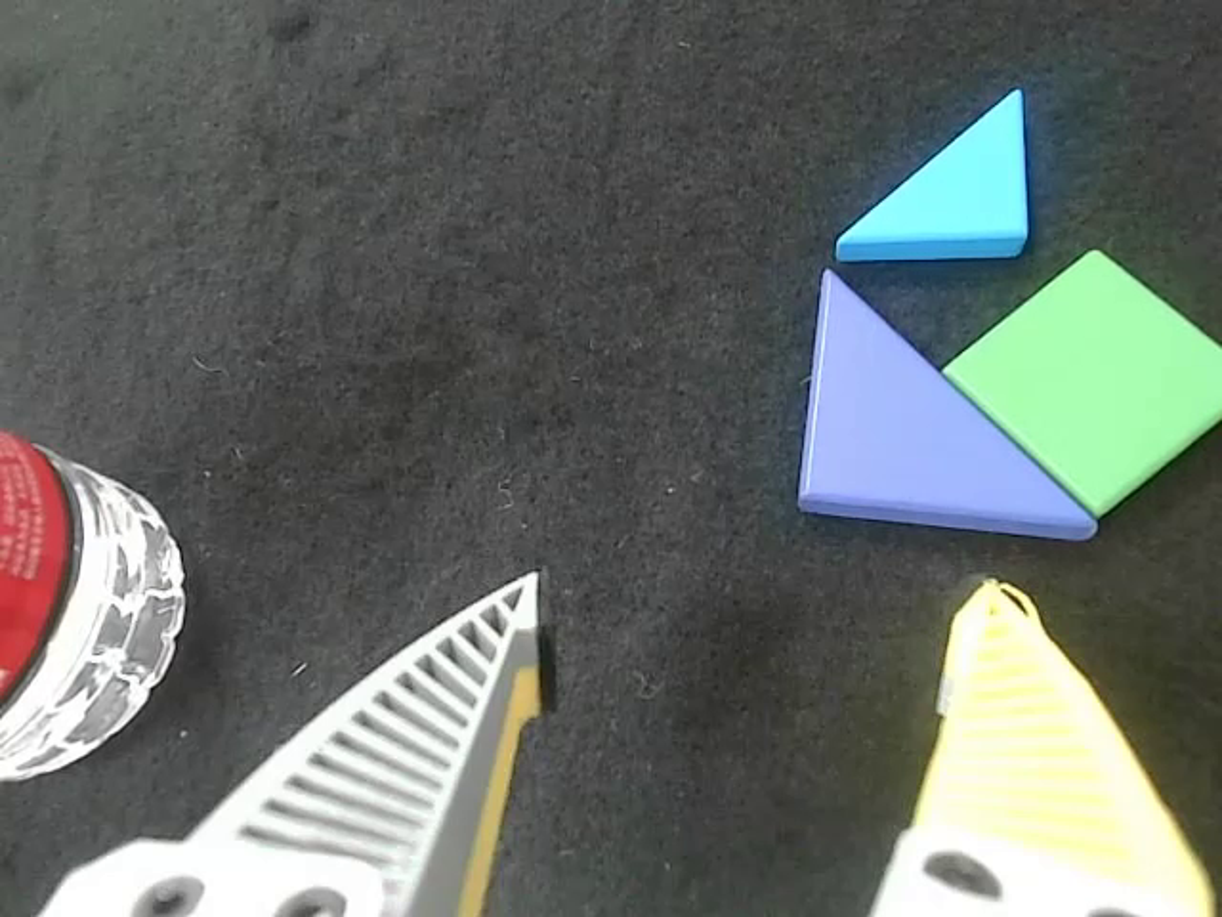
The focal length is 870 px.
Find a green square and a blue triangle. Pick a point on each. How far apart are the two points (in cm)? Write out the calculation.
Green square: at (1089, 373), depth ≈ 14.5 cm
Blue triangle: at (955, 201), depth ≈ 16.3 cm
Offset in the image plane ≈ 3.7 cm
Depth offset = 16.3 - 14.5 = 1.8 cm
Distance = √(offset in the image plane² + depth offset²) = √(3.7² + 1.8²) = 4.1 cm
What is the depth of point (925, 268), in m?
0.169
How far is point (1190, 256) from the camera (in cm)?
15.8
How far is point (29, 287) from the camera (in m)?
0.217
